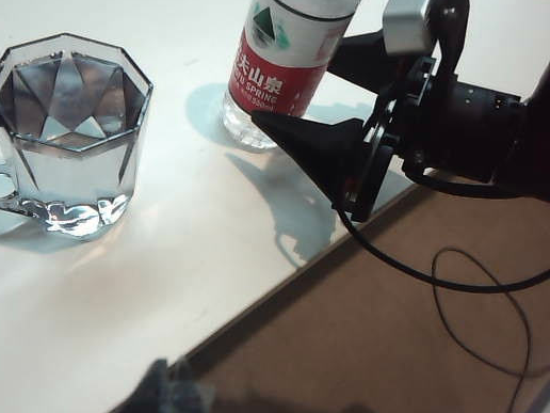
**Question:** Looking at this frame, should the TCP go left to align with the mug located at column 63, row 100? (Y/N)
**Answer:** Y

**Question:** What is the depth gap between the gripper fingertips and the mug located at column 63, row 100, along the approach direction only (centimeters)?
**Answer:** 20.6 cm.

